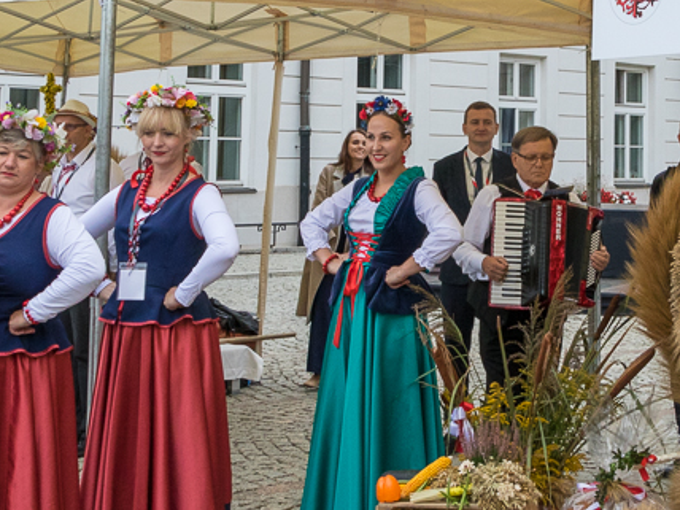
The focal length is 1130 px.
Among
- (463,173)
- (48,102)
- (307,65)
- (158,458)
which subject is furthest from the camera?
(307,65)

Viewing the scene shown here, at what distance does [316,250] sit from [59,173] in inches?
93.2

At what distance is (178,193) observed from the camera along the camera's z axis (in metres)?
4.17

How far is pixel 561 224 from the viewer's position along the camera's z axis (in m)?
5.12

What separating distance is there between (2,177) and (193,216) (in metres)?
0.63

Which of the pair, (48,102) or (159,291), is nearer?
(159,291)

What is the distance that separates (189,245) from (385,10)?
6.67 ft

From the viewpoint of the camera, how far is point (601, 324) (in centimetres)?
391

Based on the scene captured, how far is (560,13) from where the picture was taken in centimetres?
618

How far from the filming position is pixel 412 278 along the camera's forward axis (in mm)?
4561

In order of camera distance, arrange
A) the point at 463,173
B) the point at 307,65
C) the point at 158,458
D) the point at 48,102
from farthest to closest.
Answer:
the point at 307,65
the point at 48,102
the point at 463,173
the point at 158,458

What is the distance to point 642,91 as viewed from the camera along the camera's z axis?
761 inches

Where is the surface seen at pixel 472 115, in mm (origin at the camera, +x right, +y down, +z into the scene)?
(760, -803, 6427)

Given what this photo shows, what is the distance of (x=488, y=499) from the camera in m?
3.59

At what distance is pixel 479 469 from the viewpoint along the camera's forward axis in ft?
11.9

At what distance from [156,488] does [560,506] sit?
1.38 m

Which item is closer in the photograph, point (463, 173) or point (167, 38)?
point (463, 173)

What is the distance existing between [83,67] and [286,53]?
2937mm

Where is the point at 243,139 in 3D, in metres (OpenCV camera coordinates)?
(-1.35, -1.67, 16.53)

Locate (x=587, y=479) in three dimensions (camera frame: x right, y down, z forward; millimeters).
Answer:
(833, 757, 3772)

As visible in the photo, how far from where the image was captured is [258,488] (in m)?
5.62

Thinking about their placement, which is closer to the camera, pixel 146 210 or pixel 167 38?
pixel 146 210

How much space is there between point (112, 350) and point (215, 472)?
56 centimetres
